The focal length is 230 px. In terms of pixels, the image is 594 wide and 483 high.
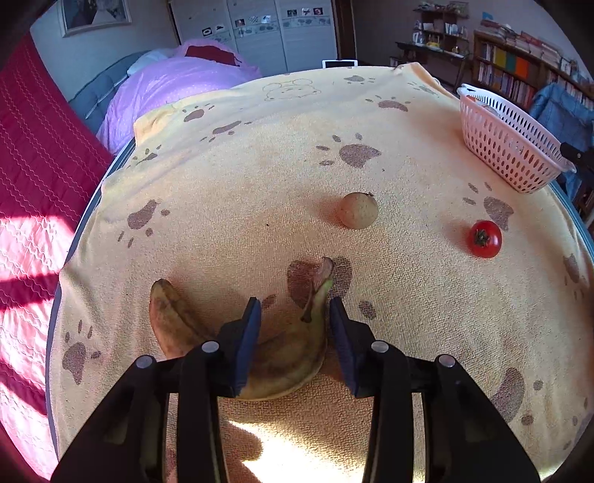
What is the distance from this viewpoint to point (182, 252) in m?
0.169

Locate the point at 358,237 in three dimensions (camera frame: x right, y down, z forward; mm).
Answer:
(45, -5, 158)

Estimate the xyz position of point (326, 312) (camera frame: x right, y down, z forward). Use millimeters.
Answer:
(18, 39, 129)

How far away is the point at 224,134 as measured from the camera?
0.256 metres

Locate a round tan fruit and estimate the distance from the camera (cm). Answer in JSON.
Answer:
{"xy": [358, 215], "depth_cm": 14.6}

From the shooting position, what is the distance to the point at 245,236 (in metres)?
0.170

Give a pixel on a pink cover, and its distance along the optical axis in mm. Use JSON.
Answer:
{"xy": [178, 81], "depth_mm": 739}

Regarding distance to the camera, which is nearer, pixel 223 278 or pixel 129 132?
pixel 223 278

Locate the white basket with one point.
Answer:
(509, 145)

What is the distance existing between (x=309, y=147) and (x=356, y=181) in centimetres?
6.9

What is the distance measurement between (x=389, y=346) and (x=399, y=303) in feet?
0.196

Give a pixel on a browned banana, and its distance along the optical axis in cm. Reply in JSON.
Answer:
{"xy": [293, 356], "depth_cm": 9.9}

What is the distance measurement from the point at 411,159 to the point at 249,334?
21.8cm

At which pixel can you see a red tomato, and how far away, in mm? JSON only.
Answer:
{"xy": [483, 239], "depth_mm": 120}

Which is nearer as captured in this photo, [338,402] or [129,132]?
[338,402]

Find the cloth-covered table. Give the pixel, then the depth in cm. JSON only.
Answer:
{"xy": [241, 178], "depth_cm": 20.7}

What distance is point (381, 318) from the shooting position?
12.4 centimetres

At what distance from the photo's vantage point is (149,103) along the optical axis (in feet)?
2.454

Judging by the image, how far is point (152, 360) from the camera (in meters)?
0.064

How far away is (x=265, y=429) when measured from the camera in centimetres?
9.3

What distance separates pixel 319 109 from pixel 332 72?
22.3cm

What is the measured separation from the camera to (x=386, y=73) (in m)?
0.377

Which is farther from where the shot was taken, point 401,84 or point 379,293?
point 401,84
